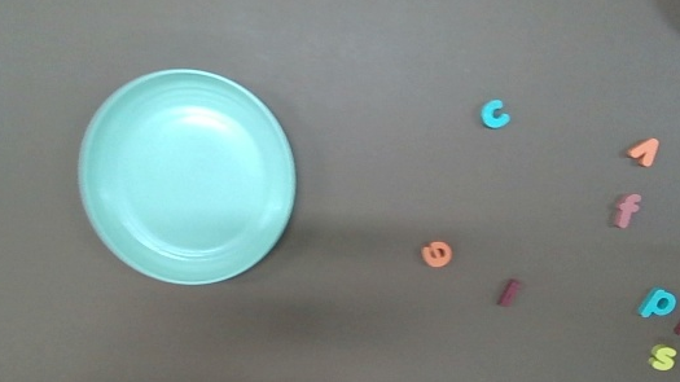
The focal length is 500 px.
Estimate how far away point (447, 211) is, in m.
0.482
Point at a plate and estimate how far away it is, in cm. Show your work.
Pixel: (185, 162)
Opposite edges: (79, 177), (294, 177)
Span in the image = 294 - 79 = 215 px
Real span ≈ 19.9 cm
Depth = focal length · real span / span in the image = 500 · 19.9 / 215 = 46.3 cm
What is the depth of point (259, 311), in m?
0.506
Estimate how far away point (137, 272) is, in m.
0.503
